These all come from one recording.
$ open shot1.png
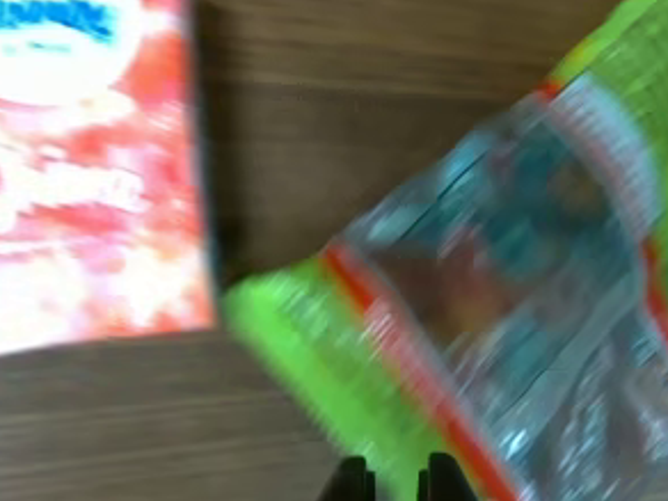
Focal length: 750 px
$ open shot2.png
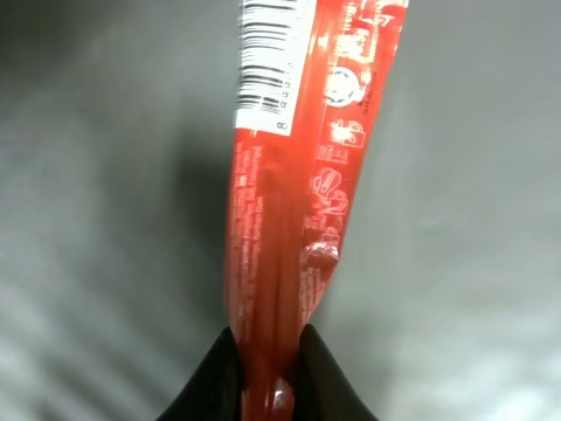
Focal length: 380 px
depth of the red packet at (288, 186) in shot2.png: 9.0cm
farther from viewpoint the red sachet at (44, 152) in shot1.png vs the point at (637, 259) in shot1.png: the point at (637, 259) in shot1.png
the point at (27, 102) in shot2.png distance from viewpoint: 8.7cm
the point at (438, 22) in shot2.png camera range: 10.7cm
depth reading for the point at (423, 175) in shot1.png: 19.5cm
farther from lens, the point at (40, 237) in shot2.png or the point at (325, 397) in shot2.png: the point at (40, 237) in shot2.png
